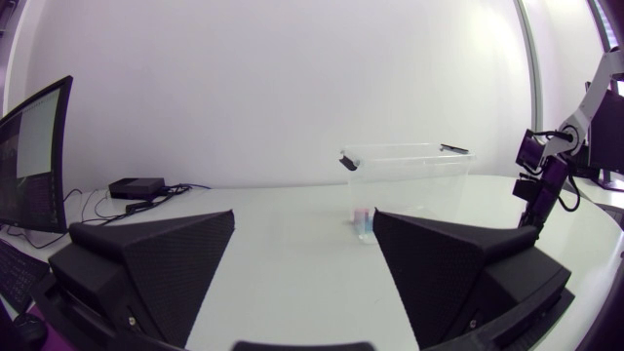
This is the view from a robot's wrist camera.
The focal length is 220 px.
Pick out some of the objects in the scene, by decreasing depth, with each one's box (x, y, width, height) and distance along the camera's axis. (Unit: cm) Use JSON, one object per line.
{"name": "small pink and blue object", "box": [354, 209, 18, 26], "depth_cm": 41.0}
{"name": "clear plastic bin", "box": [340, 143, 135, 101], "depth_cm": 38.0}

